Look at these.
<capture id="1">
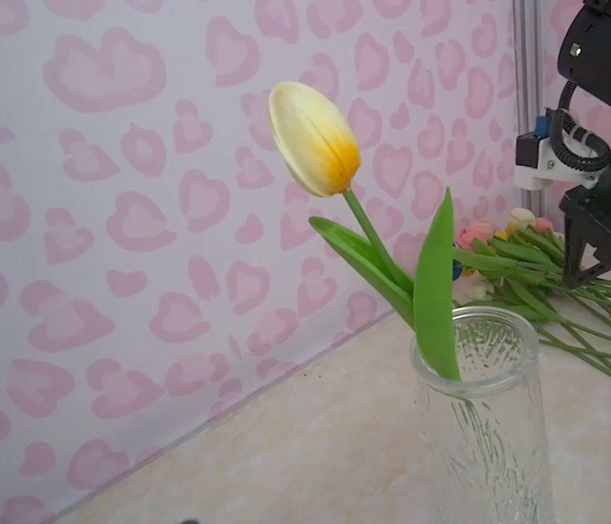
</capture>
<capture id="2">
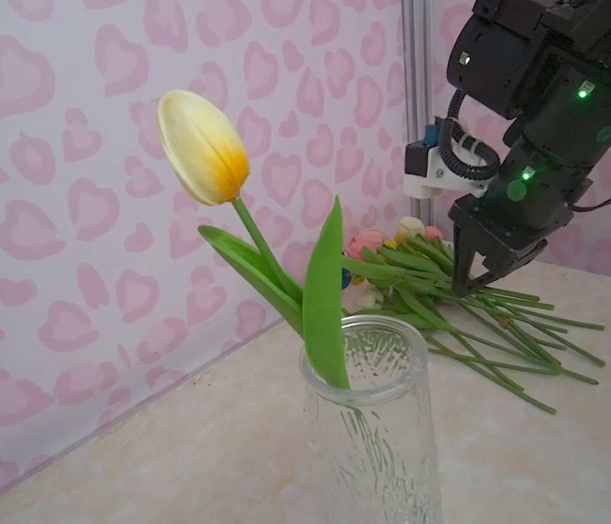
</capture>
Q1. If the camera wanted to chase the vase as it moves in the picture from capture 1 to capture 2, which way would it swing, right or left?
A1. left

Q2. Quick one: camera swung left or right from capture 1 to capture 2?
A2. right

